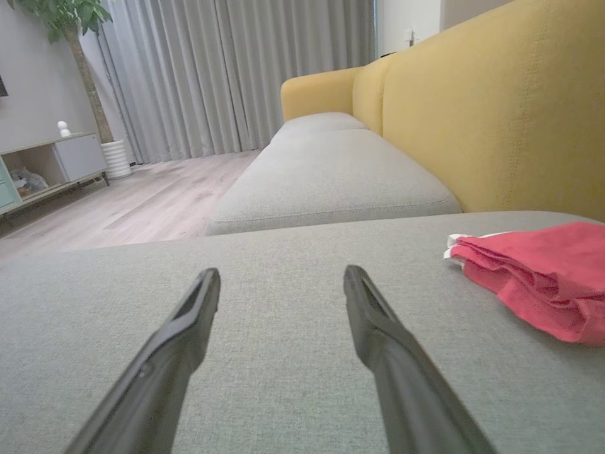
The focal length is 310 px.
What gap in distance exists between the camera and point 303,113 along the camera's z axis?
284.7cm

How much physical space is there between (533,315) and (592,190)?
463 mm

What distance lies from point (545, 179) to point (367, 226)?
34.0cm

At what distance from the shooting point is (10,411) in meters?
0.202

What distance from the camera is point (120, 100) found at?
142.22 inches

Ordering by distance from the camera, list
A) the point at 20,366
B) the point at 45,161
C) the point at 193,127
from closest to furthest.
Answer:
the point at 20,366, the point at 45,161, the point at 193,127

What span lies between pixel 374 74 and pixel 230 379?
6.006ft

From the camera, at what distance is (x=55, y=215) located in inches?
83.98

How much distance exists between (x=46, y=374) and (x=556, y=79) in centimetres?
74.4

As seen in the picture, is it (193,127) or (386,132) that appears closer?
(386,132)

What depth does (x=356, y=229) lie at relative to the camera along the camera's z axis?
1.470 feet

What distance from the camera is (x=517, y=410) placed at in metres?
0.185

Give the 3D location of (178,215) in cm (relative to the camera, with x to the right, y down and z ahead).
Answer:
(-74.0, -6.7, 181.0)

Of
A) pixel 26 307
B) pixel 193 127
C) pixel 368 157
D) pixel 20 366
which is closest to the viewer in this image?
pixel 20 366

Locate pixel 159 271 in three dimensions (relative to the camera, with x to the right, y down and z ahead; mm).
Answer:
(-180, 56, 373)

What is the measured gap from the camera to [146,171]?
335.3 cm

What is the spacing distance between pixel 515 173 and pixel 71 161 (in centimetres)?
296.8

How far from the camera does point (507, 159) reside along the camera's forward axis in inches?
22.75

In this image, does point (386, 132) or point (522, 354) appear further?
point (386, 132)

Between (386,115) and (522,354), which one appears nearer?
(522,354)

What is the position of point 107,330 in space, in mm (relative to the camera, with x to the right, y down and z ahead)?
(-185, 98, 273)

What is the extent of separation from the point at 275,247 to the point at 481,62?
0.548 metres

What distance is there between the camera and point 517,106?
54.4 centimetres
